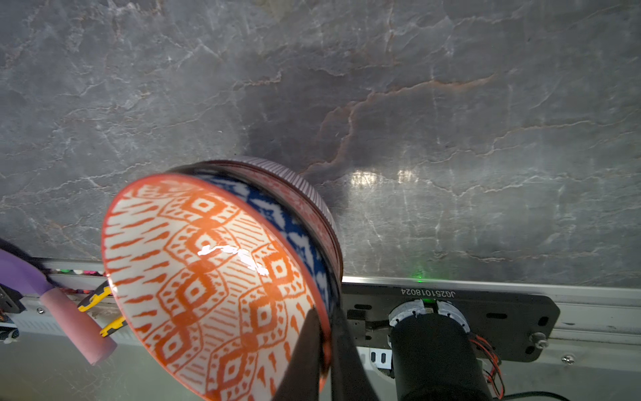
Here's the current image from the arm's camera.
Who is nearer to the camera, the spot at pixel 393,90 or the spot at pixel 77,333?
Of the two, the spot at pixel 393,90 and the spot at pixel 77,333, the one nearest the camera is the spot at pixel 393,90.
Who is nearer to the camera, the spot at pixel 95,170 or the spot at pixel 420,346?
Of the two, the spot at pixel 95,170 and the spot at pixel 420,346, the one nearest the camera is the spot at pixel 420,346.
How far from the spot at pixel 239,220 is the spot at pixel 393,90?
The spot at pixel 239,220 lies at a distance from the spot at pixel 393,90 of about 0.117 meters.
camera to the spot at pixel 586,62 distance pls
The z-distance from the camera to the spot at pixel 586,62 is 0.118 meters.
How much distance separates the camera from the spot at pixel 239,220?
The picture puts the spot at pixel 239,220 at a depth of 0.132 meters.
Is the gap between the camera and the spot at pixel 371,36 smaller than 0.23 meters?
yes
